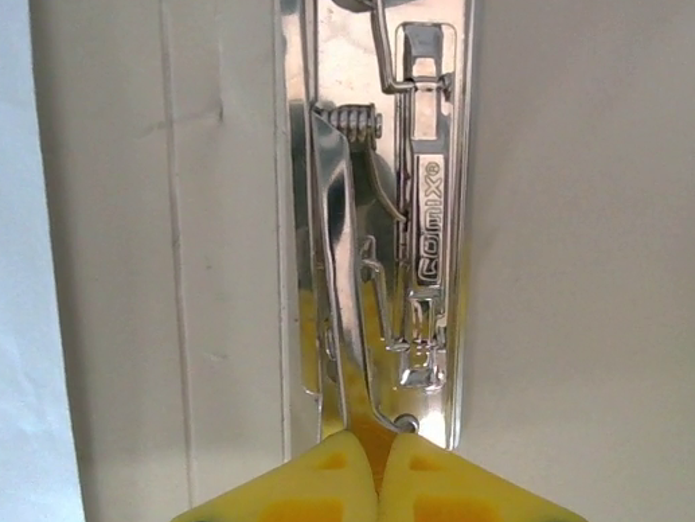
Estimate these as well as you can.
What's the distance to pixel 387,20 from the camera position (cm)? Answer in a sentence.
I'd say 9.1 cm.
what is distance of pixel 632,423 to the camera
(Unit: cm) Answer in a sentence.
I'd say 10.8 cm.
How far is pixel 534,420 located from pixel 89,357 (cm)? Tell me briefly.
Around 9.0 cm.
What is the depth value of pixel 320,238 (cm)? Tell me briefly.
Looks like 9.5 cm.
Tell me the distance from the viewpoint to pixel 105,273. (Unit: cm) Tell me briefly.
Roughly 10.0 cm.
